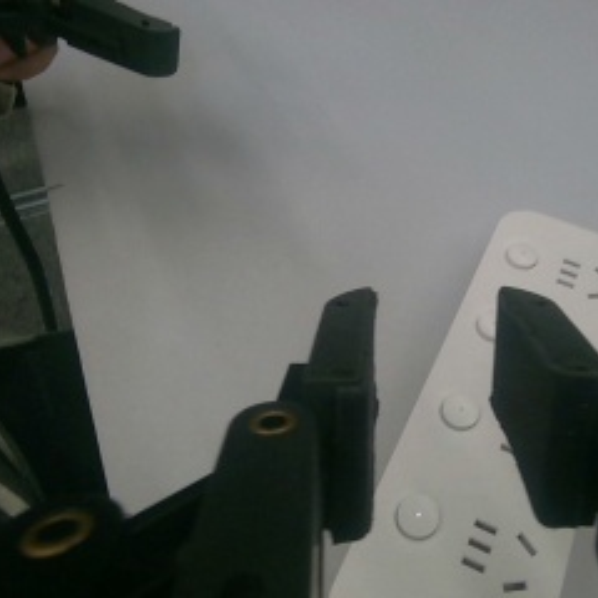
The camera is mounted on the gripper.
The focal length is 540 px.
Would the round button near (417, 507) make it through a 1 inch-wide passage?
yes
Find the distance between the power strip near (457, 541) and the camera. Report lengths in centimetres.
About 18.0 centimetres from the camera.
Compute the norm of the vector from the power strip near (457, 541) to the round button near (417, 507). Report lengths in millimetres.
roughly 17 millimetres
